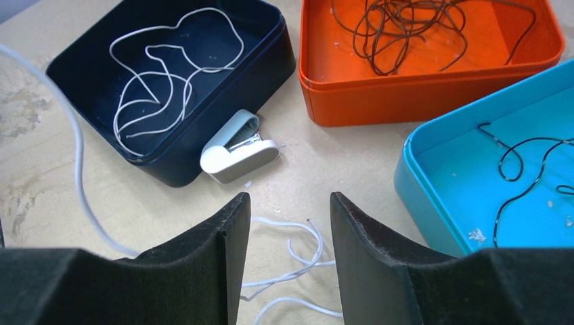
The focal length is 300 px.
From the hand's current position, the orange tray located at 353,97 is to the right.
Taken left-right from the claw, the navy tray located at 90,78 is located 223 mm to the left.
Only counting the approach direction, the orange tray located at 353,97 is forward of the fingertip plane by 103 mm.
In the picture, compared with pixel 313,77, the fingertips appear lower.
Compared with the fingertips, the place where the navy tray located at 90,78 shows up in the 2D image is higher.
